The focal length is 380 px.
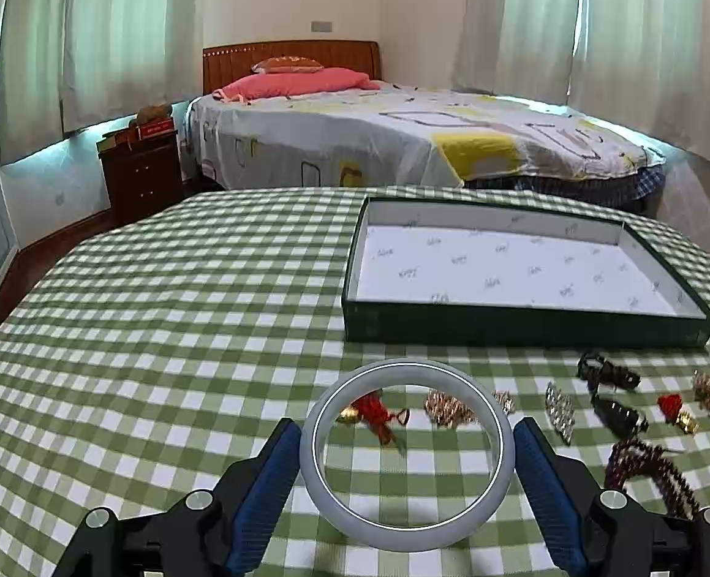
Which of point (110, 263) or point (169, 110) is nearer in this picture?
point (110, 263)

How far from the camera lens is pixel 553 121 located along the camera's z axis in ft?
3.996

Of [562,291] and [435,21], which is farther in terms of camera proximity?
[435,21]

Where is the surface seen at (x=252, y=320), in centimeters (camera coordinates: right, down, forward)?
(-8.2, 2.4, 29.3)

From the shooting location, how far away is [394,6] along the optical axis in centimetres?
228.1

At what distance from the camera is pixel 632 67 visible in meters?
1.131

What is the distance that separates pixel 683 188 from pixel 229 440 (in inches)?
75.92

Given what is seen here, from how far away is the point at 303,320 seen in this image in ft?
0.953

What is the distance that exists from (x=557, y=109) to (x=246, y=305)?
1965 millimetres

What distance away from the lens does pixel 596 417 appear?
19.3 cm

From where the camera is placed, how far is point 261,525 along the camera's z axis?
0.071 meters

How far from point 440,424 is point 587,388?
110mm

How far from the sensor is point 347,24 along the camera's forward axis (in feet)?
7.830

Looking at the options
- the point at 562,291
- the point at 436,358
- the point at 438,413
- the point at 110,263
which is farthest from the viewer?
the point at 110,263

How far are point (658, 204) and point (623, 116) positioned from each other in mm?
454

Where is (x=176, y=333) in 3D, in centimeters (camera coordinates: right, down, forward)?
(-14.6, 3.3, 28.2)

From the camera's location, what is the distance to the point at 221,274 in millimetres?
355

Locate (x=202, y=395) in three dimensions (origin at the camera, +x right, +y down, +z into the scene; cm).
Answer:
(-10.2, 6.7, 22.6)

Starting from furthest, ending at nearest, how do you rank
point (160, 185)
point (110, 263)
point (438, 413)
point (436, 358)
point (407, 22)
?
point (407, 22) > point (160, 185) > point (110, 263) > point (436, 358) > point (438, 413)

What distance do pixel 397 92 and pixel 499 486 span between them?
7.039 feet

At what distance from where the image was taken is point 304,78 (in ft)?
6.426

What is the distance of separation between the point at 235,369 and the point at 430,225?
0.906ft

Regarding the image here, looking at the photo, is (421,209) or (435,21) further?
(435,21)
